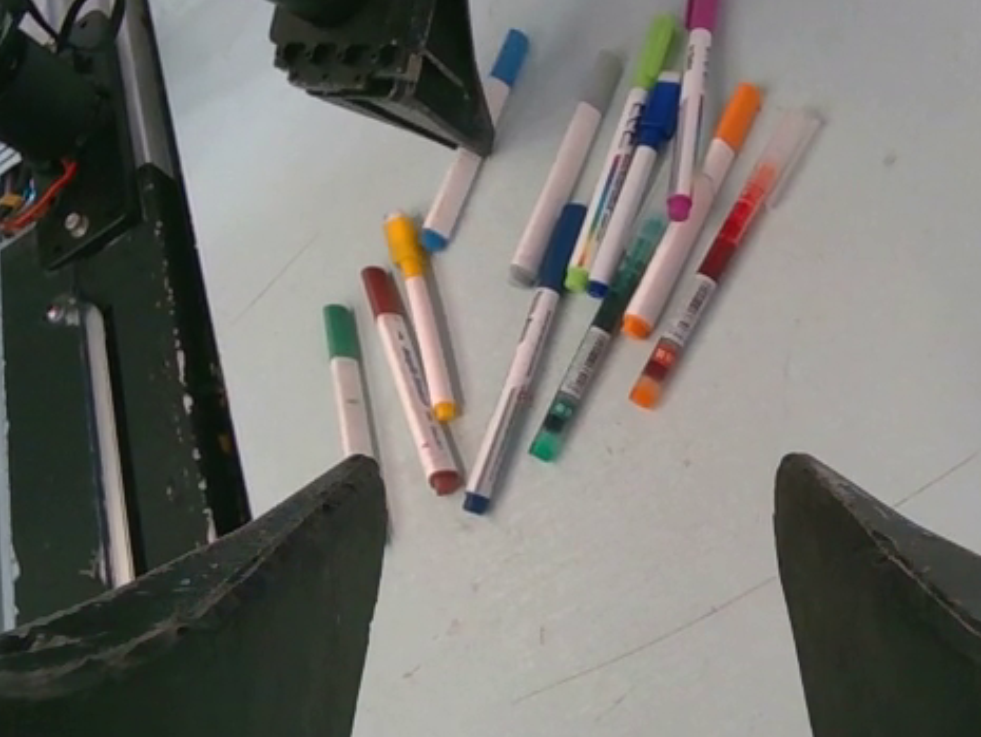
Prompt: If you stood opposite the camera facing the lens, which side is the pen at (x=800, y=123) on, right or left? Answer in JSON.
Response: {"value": "left"}

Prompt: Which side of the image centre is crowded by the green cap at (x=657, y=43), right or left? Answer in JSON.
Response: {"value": "right"}

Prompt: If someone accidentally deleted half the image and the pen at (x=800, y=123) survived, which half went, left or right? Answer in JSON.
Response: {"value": "left"}

